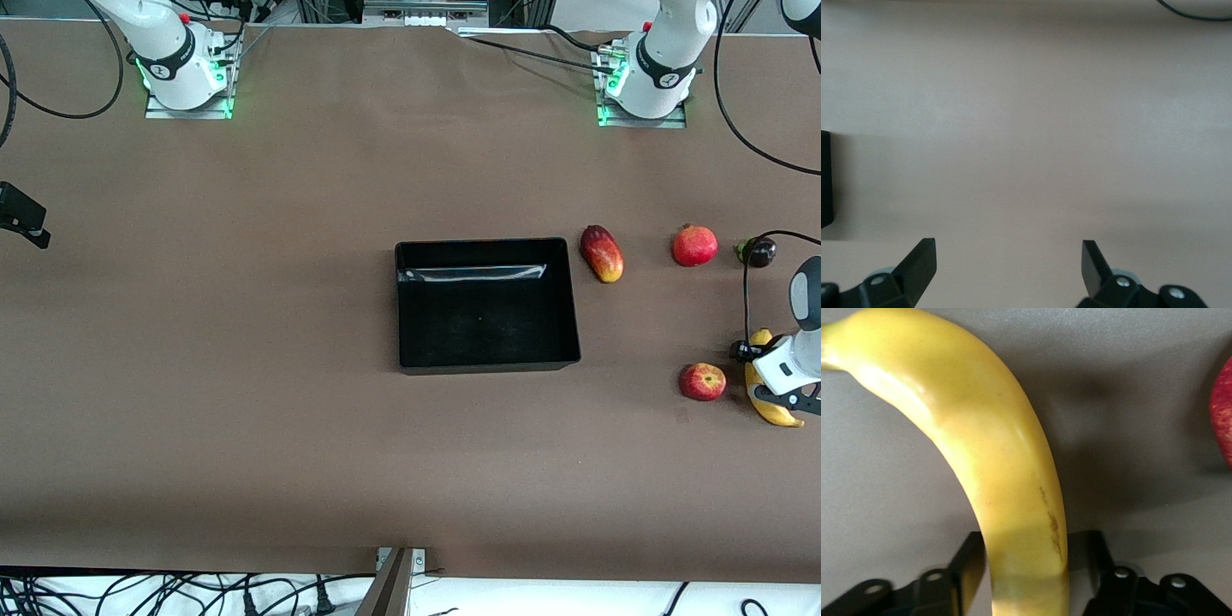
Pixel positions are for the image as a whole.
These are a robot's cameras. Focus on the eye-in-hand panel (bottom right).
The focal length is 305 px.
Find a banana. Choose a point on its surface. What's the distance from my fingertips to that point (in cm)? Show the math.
Where the fingertips would meet: pixel (1036, 546), depth ≈ 16.4 cm
Banana: pixel (992, 444), depth ≈ 10.4 cm
Forward = object depth - fingertip depth = 10.4 - 16.4 = -6.0 cm
Right of the fingertips ≈ -1.1 cm
Down from the fingertips ≈ -5.8 cm
Total distance = √(forward² + right² + down²) = √((-6.0)² + (-1.1)² + (-5.8)²) = 8.4 cm
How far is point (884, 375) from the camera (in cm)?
10.6
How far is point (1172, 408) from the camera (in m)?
0.130
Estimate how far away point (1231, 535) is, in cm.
14.6
